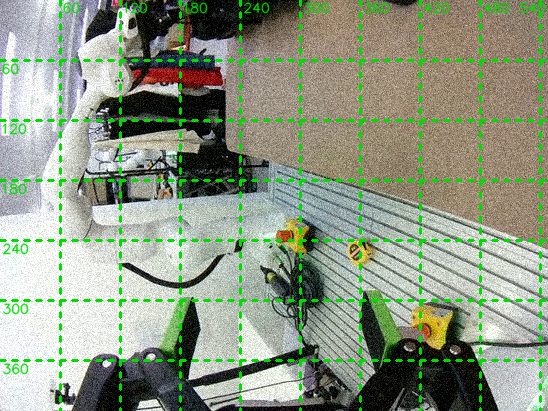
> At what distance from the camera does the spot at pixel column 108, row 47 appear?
The camera is 61.3 centimeters from the spot at pixel column 108, row 47.
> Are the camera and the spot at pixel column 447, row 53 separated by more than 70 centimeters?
no
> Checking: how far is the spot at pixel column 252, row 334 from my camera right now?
Estimated at 120.4 centimeters.
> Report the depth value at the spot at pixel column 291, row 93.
It's roughly 66.1 centimeters from the lens.
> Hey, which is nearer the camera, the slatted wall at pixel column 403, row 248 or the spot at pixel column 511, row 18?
The spot at pixel column 511, row 18 is closer.
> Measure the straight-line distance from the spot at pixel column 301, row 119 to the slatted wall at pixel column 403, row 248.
Around 34.4 centimeters, point to point.
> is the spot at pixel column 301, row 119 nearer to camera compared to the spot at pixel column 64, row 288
yes
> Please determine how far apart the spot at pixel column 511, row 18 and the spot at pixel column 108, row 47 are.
Straight line: 79.6 centimeters.
